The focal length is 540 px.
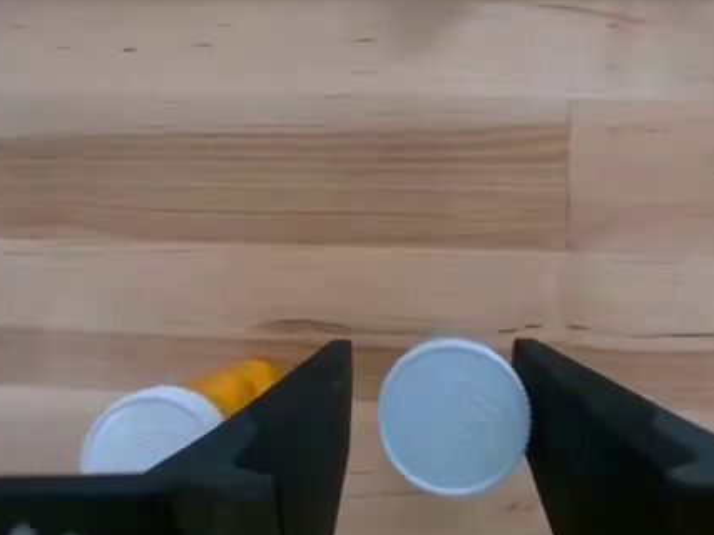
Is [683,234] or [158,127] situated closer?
[683,234]

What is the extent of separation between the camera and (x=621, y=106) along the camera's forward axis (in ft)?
0.48

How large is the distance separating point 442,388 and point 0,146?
159 millimetres

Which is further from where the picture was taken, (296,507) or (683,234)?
(683,234)

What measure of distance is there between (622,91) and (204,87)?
12.1 cm

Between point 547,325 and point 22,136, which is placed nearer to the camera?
point 547,325

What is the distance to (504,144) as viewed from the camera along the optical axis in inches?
5.95

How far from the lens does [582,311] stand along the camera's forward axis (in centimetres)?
14.6

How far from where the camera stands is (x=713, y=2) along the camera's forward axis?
0.477ft

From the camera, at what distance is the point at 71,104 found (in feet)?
0.55

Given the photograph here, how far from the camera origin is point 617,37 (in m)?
0.15

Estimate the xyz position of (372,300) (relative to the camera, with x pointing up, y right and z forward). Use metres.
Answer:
(-0.009, 0.005, 0.154)

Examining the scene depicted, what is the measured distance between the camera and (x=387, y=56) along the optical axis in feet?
0.51

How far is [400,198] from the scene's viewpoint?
0.505 feet

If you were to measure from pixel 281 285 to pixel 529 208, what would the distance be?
0.241ft

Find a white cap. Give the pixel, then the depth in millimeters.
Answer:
(453, 417), 85 millimeters

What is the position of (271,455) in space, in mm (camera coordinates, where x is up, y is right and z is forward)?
(-21, -10, 62)

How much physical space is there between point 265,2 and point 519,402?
0.450 feet
